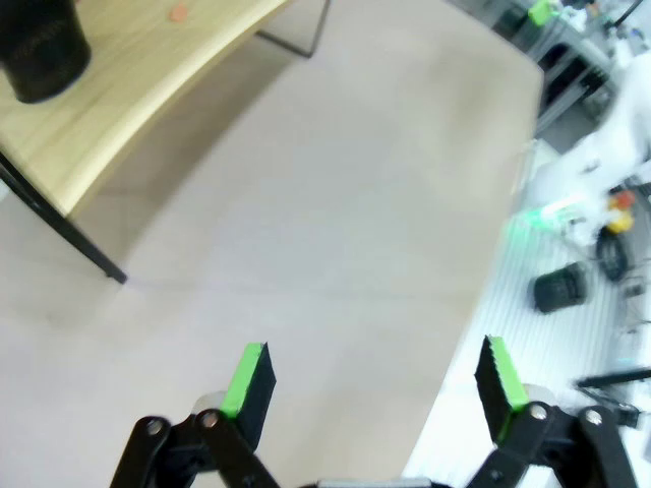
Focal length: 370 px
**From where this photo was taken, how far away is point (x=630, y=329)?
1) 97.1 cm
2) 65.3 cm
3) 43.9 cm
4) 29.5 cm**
2

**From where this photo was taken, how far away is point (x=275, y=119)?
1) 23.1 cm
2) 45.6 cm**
2

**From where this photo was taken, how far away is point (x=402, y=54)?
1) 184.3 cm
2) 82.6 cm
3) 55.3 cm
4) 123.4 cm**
3

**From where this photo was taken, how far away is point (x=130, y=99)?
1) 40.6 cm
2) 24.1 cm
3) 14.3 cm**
2

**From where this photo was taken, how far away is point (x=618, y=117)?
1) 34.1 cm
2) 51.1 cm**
2

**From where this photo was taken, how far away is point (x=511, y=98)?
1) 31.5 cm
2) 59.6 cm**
2

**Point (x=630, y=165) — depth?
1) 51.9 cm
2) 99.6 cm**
1

